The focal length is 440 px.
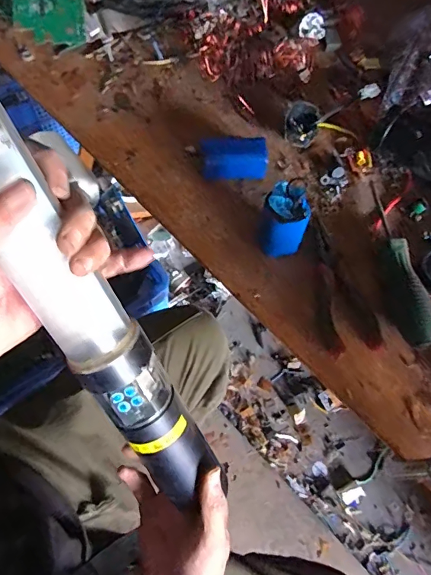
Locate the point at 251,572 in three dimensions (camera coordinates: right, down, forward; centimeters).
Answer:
(4.3, 35.1, 53.3)

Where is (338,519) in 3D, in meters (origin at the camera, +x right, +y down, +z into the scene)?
(0.280, 0.533, 1.009)

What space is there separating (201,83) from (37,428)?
474 mm

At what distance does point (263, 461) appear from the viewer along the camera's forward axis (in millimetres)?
1042

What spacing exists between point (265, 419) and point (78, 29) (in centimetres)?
90.1

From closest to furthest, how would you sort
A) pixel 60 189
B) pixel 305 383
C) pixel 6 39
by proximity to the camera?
1. pixel 60 189
2. pixel 6 39
3. pixel 305 383

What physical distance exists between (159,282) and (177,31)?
414 millimetres

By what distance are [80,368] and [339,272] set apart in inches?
10.95

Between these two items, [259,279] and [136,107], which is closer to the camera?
[259,279]

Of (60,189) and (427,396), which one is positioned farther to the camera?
(427,396)

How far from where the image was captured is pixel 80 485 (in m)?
0.51

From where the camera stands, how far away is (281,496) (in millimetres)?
1008

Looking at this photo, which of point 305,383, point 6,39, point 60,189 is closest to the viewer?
point 60,189

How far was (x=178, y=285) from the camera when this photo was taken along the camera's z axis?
1255 millimetres

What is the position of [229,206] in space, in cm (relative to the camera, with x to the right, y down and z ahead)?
(1.4, -8.8, 48.4)

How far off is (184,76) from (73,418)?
0.46m

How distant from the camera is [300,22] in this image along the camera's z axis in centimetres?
57.9

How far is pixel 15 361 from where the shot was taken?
69.5cm

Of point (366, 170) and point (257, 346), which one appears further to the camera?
point (257, 346)

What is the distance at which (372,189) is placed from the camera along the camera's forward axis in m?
0.50

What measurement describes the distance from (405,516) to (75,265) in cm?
107.7

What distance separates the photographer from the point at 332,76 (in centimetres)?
56.9

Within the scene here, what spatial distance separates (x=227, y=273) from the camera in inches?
17.94
